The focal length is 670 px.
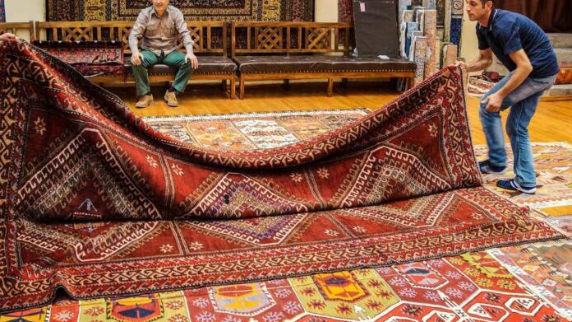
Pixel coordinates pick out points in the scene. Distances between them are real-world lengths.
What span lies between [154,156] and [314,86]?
15.9 ft

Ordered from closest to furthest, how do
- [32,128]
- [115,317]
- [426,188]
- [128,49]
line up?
[115,317] → [32,128] → [426,188] → [128,49]

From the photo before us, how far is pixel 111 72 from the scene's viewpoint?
660 cm

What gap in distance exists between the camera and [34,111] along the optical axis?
10.3 ft

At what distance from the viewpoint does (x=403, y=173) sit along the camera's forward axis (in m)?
3.85

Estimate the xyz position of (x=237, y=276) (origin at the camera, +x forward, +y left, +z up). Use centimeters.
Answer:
(299, 21, -51)

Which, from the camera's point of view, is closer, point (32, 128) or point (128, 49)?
point (32, 128)

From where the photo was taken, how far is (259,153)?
3765 millimetres

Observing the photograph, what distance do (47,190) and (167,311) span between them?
91 centimetres

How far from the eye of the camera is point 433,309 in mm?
2814

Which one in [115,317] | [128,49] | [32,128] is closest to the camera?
[115,317]

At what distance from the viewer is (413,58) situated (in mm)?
7665

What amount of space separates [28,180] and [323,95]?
490cm

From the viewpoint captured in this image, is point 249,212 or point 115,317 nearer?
point 115,317

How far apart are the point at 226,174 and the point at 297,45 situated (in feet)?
15.1

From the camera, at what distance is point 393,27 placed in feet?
26.2

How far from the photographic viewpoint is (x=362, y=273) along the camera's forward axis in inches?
122

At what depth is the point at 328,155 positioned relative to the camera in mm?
3805

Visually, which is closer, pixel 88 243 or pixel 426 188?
pixel 88 243

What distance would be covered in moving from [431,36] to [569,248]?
471 centimetres

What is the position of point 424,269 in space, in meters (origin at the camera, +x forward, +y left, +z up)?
(3.16, -0.65, -0.50)

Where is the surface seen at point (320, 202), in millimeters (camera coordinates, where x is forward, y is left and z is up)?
(3659, -185, -222)

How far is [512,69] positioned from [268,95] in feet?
11.9
